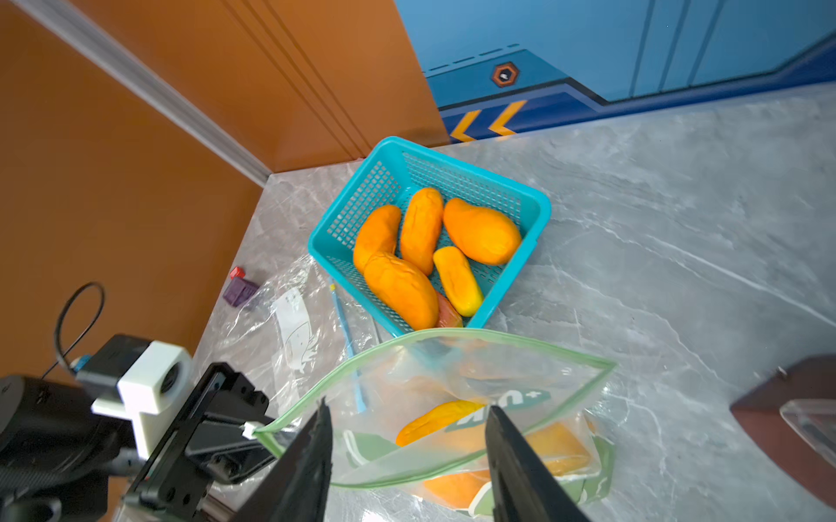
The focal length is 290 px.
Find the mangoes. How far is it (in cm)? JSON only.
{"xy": [481, 231], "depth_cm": 44.0}
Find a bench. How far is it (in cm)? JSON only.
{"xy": [678, 225], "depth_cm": 40.1}
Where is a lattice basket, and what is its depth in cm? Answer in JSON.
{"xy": [539, 212], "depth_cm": 38.7}
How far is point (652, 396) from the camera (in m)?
0.346
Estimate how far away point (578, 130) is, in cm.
52.2
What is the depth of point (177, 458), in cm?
20.8
